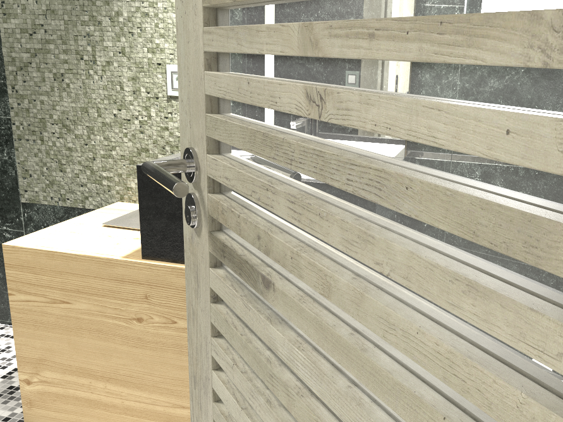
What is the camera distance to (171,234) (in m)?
1.90

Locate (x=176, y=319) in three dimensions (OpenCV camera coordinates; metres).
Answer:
(-0.35, 0.37, 1.95)

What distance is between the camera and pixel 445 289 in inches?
17.2

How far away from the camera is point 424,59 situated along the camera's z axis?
1.41ft

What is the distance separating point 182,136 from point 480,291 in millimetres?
737

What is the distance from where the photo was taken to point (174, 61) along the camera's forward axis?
2426mm

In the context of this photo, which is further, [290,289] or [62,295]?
[62,295]

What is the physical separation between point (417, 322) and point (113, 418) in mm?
1940

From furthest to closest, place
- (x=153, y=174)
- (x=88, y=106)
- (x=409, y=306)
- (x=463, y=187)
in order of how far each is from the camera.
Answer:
(x=88, y=106) → (x=153, y=174) → (x=409, y=306) → (x=463, y=187)

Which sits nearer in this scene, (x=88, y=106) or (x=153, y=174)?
(x=153, y=174)

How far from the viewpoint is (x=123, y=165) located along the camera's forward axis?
2.65m

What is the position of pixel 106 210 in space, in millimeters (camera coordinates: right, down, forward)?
(-746, -5, 2559)

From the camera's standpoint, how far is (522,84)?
37cm

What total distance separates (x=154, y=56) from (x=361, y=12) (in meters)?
2.06

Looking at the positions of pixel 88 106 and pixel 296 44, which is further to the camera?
pixel 88 106

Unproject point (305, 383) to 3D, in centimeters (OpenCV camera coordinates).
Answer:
(3, 21, 69)

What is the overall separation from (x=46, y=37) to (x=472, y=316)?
2.62 meters

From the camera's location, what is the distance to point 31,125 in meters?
2.76

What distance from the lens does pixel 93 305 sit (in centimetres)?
206

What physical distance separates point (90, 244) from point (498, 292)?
6.31 ft

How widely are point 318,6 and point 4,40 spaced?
98.1 inches

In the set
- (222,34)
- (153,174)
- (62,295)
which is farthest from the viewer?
(62,295)

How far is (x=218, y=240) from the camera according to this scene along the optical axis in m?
0.93
